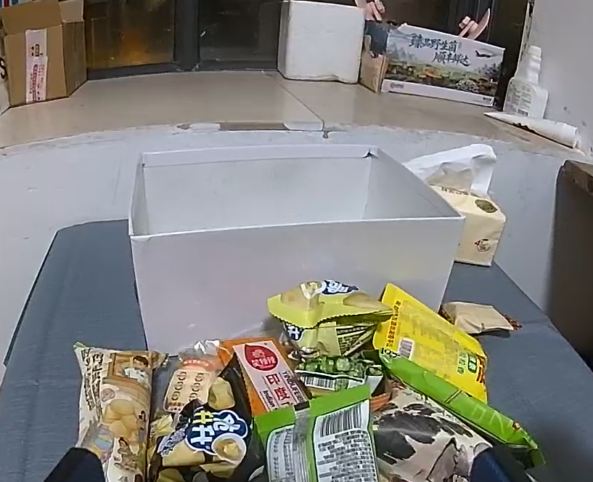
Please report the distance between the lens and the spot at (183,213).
20.6 in
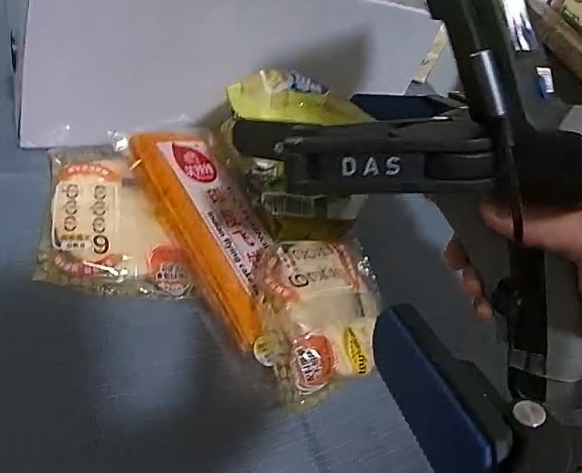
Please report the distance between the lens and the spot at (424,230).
14.0 in
